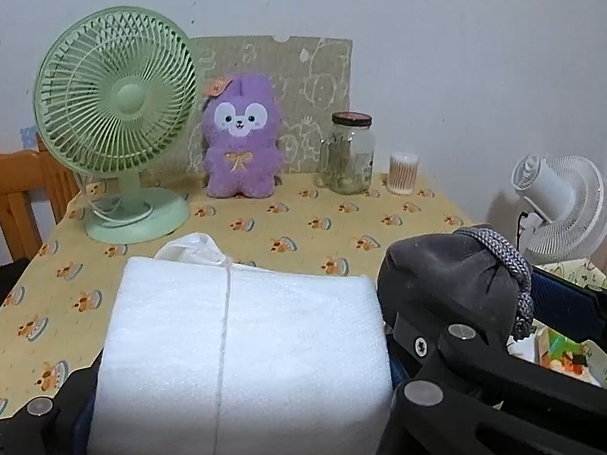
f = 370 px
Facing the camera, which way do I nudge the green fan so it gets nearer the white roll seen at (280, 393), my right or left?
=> left
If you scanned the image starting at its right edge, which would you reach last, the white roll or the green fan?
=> the green fan
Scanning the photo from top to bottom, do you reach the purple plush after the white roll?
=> no
